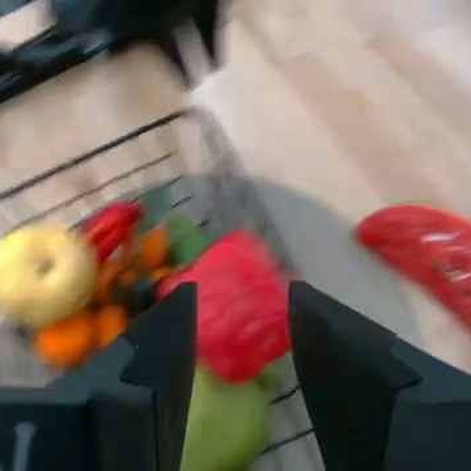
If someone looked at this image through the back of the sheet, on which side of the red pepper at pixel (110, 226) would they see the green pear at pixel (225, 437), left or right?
left
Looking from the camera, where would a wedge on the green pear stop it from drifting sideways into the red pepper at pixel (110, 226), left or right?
left
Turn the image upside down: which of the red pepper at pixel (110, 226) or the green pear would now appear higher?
the green pear
